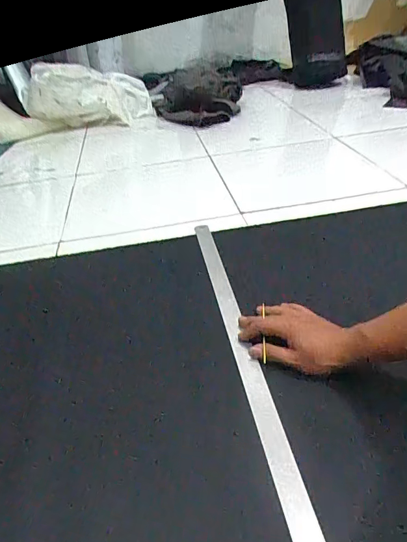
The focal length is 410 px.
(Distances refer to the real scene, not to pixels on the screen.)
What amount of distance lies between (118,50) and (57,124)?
0.441 meters

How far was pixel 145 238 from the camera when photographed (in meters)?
0.907

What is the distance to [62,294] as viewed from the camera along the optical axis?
70.0 centimetres

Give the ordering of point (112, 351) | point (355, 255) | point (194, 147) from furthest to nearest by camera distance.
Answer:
point (194, 147), point (355, 255), point (112, 351)

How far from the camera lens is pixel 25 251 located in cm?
83.9

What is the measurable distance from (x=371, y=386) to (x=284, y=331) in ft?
0.410

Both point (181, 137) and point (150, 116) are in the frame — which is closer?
point (181, 137)

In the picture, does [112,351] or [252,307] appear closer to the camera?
[112,351]

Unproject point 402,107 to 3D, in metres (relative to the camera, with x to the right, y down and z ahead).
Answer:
(0.743, -0.610, 1.514)

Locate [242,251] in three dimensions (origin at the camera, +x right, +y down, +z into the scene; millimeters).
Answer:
(86, -42, 899)

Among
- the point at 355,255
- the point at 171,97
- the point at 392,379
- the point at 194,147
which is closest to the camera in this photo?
the point at 392,379

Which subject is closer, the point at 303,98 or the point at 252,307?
the point at 252,307

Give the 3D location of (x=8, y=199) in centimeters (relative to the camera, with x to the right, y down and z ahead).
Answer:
(-57.0, -20.9, 118.4)

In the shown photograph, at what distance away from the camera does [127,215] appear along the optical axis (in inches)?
60.09

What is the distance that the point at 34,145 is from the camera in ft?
4.568

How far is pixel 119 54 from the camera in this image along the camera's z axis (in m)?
1.633

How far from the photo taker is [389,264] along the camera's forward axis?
0.947 meters

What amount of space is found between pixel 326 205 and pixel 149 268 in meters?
0.406

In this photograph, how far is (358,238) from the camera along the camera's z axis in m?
0.901

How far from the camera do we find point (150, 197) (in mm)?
1435

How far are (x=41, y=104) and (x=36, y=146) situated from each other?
0.452ft

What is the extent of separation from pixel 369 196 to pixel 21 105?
125.4 cm

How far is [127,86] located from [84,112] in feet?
0.597
